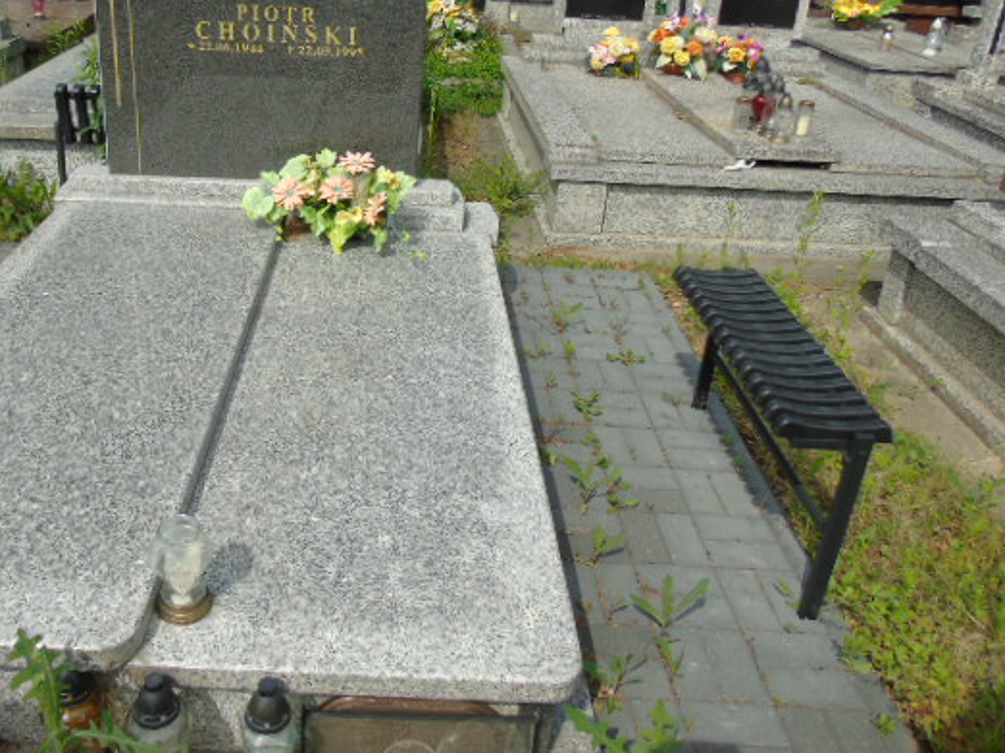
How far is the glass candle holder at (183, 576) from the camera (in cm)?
151.5
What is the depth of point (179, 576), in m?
1.47
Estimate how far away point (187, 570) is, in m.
1.47
